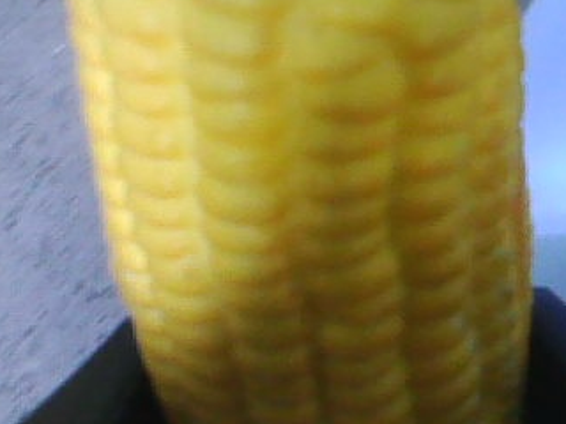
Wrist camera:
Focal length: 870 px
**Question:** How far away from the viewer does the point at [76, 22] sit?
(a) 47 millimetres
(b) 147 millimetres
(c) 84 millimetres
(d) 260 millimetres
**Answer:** (c)

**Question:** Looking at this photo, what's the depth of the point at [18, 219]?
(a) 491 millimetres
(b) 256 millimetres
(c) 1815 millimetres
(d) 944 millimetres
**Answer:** (b)

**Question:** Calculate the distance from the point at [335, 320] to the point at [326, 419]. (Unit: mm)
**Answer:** 9 millimetres

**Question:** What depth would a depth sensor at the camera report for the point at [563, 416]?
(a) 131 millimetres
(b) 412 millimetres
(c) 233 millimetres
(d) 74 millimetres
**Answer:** (d)

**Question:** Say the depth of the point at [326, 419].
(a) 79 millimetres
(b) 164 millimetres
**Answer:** (a)

